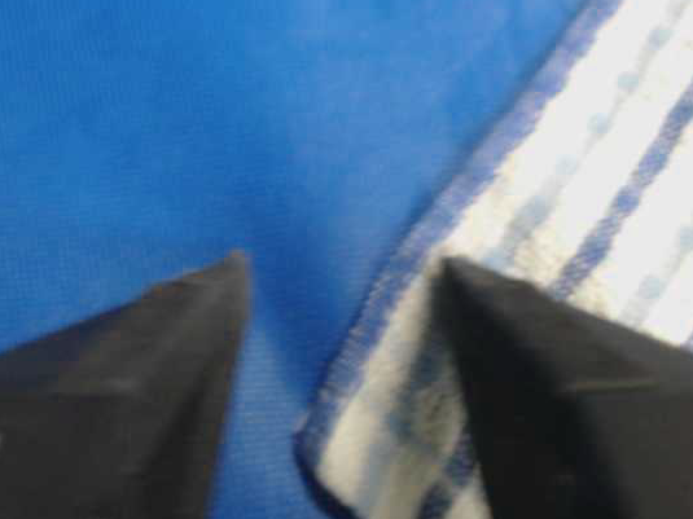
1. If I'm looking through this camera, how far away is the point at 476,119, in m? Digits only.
0.165
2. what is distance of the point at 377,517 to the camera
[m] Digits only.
0.145
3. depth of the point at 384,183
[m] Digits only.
0.159
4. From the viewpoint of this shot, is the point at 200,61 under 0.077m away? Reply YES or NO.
NO
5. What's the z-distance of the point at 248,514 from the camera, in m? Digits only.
0.145
